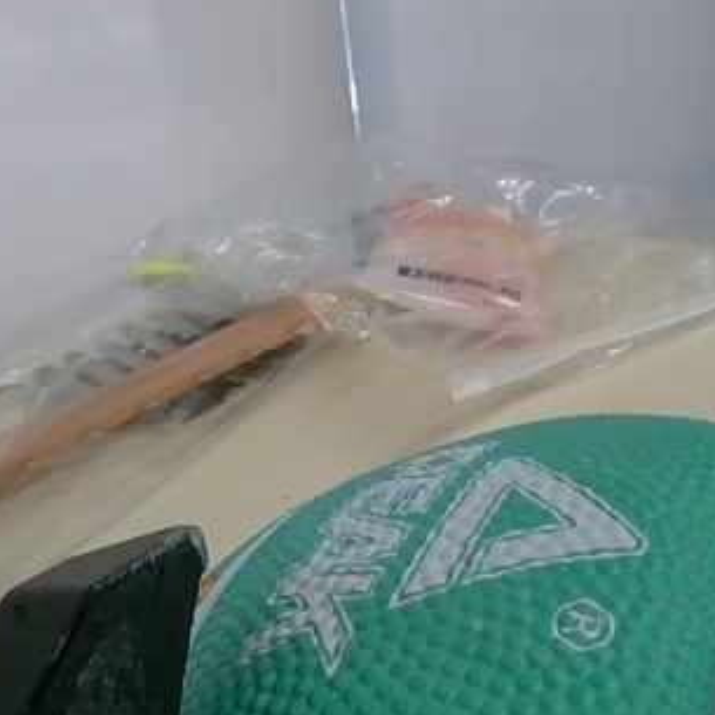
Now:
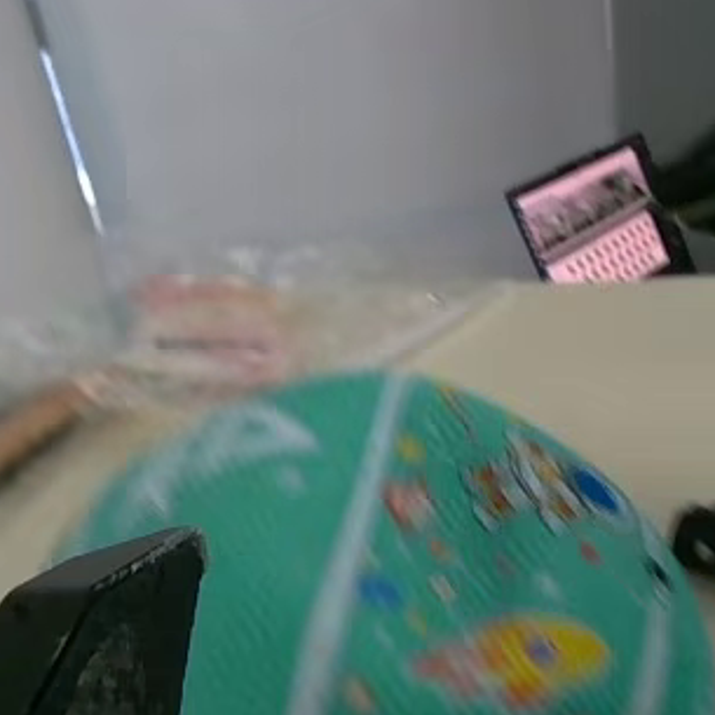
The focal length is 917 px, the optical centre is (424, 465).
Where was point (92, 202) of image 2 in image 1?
[356, 110]
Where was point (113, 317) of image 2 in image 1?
[356, 231]
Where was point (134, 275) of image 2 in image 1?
[387, 189]
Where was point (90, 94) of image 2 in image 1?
out of view
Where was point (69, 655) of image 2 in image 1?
on the gripper
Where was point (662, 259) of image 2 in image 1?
out of view
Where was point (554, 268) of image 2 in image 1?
out of view
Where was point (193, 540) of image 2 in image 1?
on the gripper
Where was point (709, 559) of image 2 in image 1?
out of view
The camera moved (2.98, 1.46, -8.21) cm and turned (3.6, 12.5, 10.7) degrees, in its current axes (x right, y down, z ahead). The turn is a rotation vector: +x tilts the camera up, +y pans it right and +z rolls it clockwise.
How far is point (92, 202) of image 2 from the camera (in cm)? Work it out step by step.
Same point in image 1: (356, 110)
Lens distortion: small
Without the rotation = (356, 110) rotated by (-3.6, -12.5, -10.7) degrees = (91, 197)
Disparity in y = 197 - 202 = -5 px, too small to triangulate
Depth: about 93.4 cm
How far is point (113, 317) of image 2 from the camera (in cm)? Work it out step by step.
Same point in image 1: (356, 231)
Lens distortion: small
Without the rotation = (356, 231) rotated by (-3.6, -12.5, -10.7) degrees = (113, 318)
Disparity in y = 318 - 317 = 1 px, too small to triangulate
Depth: about 69.7 cm
